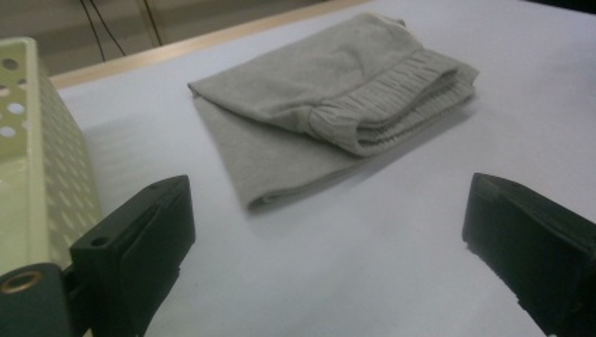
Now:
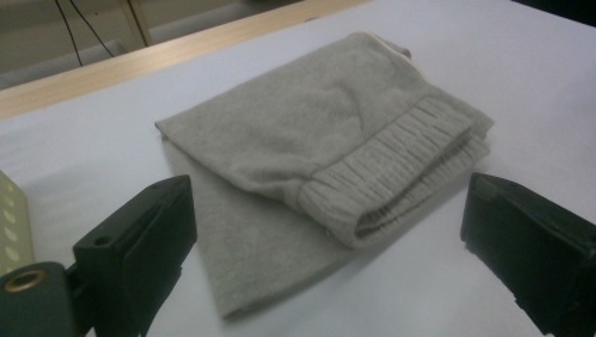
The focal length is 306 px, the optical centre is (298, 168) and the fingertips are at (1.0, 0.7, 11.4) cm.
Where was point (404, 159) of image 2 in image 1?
[398, 92]
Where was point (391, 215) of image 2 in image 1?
[388, 134]
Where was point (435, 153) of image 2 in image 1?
[424, 86]
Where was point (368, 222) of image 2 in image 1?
[368, 135]
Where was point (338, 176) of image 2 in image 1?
[342, 102]
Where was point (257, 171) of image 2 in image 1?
[274, 107]
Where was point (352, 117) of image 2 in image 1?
[354, 70]
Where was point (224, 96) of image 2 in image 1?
[246, 63]
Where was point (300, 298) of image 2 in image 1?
[312, 196]
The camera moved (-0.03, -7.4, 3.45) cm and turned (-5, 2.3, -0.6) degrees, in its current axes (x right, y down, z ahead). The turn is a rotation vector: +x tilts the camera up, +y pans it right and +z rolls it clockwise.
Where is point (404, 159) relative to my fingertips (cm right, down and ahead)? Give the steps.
Same point in image 1: (398, 92)
Lens distortion: small
With the camera's turn undone = (398, 92) rotated by (5, -2.3, 0.6) degrees = (388, 65)
Parallax in y = 65 - 159 = -94 px
Pixels from centre = 65 - 168 = -103 px
Depth = (focal length * move down - pixels from centre * move ahead) / parallax = (306 * (-7.4) - (-103) * 3.45) / (-94) = (-2264.4 - (-355.35)) / (-94) = -1909.05 / (-94) = 20.3 cm
Right of the camera = (x - centre x) * depth / focal length = (404 - 298) * 20.3 / 306 = 7.0 cm
Down from the camera = (y - centre y) * depth / focal length = (159 - 168) * 20.3 / 306 = -0.6 cm
From the fingertips = (right, down, depth) - fingertips = (7.0, -0.6, 20.3) - (1.0, 0.7, 11.4) = (6.0, -1.3, 8.9) cm
Between the fingers? no
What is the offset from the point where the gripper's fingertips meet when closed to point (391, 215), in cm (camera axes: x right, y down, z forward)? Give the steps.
Same point in image 1: (388, 134)
Lens distortion: small
With the camera's turn undone = (388, 134) rotated by (5, -2.3, 0.6) degrees = (376, 108)
Parallax in y = 108 - 215 = -107 px
Pixels from centre = 108 - 168 = -60 px
Depth = (focal length * move down - pixels from centre * move ahead) / parallax = (306 * (-7.4) - (-60) * 3.45) / (-107) = (-2264.4 - (-207)) / (-107) = -2057.4 / (-107) = 19.2 cm
Right of the camera = (x - centre x) * depth / focal length = (391 - 298) * 19.2 / 306 = 5.8 cm
Down from the camera = (y - centre y) * depth / focal length = (215 - 168) * 19.2 / 306 = 2.9 cm
From the fingertips = (right, down, depth) - fingertips = (5.8, 2.9, 19.2) - (1.0, 0.7, 11.4) = (4.8, 2.2, 7.8) cm
Between the fingers? no
